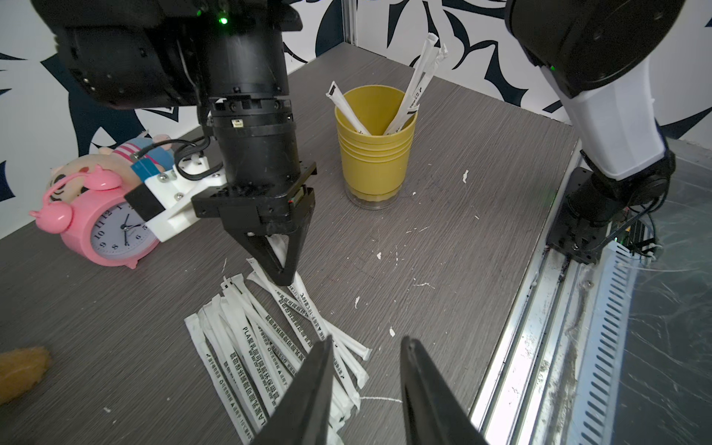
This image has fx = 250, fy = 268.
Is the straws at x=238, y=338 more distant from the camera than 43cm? no
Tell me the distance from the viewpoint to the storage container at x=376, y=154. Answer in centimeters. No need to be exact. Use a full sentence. The depth of the storage container at x=376, y=154 is 34cm.
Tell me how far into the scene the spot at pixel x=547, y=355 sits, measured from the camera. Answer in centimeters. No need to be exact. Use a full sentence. The distance from the camera to the spot at pixel x=547, y=355 is 31cm.
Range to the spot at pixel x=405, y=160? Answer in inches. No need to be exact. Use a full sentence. The range from the camera to the spot at pixel x=405, y=160 is 15in.
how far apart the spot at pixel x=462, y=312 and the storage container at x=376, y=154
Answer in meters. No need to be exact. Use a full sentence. A string stretched from the spot at pixel x=462, y=312 to the storage container at x=376, y=154 would measure 0.24m.
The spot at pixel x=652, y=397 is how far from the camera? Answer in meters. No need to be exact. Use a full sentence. The spot at pixel x=652, y=397 has a depth from the camera of 0.29m.
